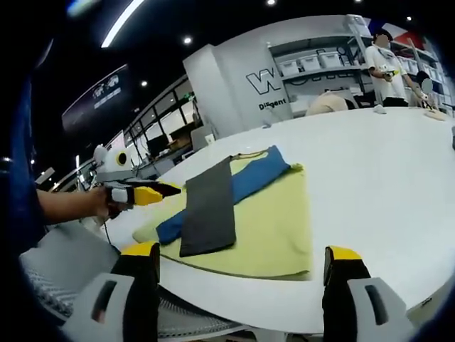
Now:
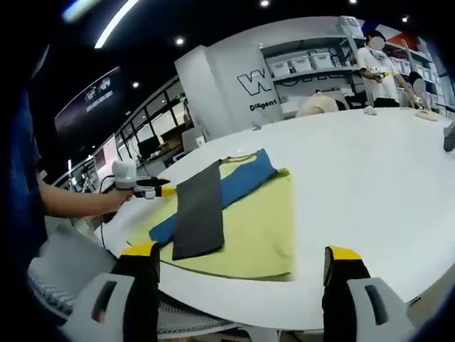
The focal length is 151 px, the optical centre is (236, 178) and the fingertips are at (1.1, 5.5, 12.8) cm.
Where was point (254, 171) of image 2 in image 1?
[266, 167]
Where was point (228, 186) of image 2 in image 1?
[239, 182]
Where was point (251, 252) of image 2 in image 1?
[264, 249]
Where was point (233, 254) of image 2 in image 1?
[245, 250]
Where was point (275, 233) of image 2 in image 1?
[289, 229]
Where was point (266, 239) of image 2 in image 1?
[281, 236]
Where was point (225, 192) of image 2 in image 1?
[236, 188]
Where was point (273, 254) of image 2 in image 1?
[288, 250]
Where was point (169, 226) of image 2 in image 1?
[177, 222]
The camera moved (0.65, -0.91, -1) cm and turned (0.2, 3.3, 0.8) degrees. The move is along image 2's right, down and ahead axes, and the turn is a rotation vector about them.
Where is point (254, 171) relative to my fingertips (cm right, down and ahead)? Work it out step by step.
Match in image 1: (266, 167)
Lens distortion: small
With the camera's turn undone = (266, 167) rotated by (-0.2, -3.3, -0.8) degrees = (257, 167)
Disparity in y = 167 - 171 = -4 px, too small to triangulate
Depth by eye ≈ 36.7 cm
Right of the camera = (x - centre x) * depth / focal length = (254 - 236) * 36.7 / 151 = 4.4 cm
Down from the camera = (y - centre y) * depth / focal length = (171 - 178) * 36.7 / 151 = -1.7 cm
Offset = (right, down, depth) - fingertips = (4.4, -1.7, 36.7) - (1.1, 5.5, 12.8) = (3.3, -7.2, 23.9) cm
Is that point where the fingertips would close? no
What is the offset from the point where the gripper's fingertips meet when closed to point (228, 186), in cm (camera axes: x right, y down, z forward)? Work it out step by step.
Match in image 1: (239, 182)
Lens distortion: small
With the camera's turn undone = (239, 182) rotated by (-0.2, -3.3, -0.8) degrees = (230, 183)
Disparity in y = 183 - 186 = -3 px, too small to triangulate
Depth by eye ≈ 35.5 cm
Right of the camera = (x - centre x) * depth / focal length = (228 - 236) * 35.5 / 151 = -1.9 cm
Down from the camera = (y - centre y) * depth / focal length = (186 - 178) * 35.5 / 151 = 1.9 cm
Offset = (right, down, depth) - fingertips = (-1.9, 1.9, 35.5) - (1.1, 5.5, 12.8) = (-3.0, -3.6, 22.7) cm
Is that point where the fingertips would close? no
